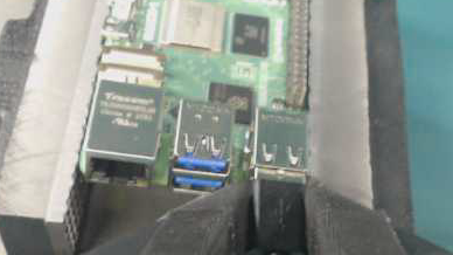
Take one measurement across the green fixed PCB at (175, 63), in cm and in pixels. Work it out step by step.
Real span ≈ 5.5 cm
Edges: (101, 57), (306, 76)
Span in the image = √((306 - 101)² + (76 - 57)²) = 206 px
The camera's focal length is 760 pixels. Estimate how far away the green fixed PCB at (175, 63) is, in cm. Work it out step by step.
Distance = focal length · real span / span in the image = 760 · 5.5 / 206 = 20.3 cm
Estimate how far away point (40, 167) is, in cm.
18.0
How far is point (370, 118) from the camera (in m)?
0.218
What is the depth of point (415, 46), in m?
0.306
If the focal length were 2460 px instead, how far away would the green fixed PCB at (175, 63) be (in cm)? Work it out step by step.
Distance = focal length · real span / span in the image = 2460 · 5.5 / 206 = 65.7 cm
